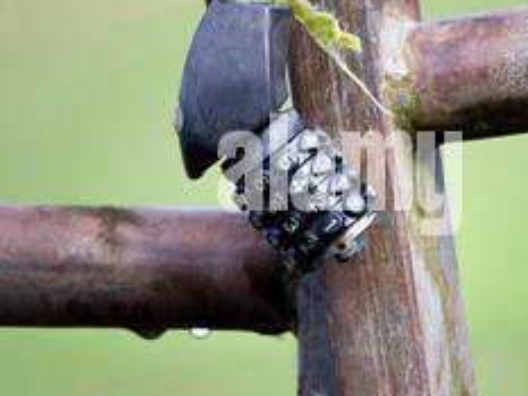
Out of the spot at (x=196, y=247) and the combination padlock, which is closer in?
Looks like the combination padlock.

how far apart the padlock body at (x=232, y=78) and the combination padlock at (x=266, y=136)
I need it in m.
My estimate is 0.022 meters.

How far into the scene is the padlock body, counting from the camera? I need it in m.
Maybe 0.781 meters.

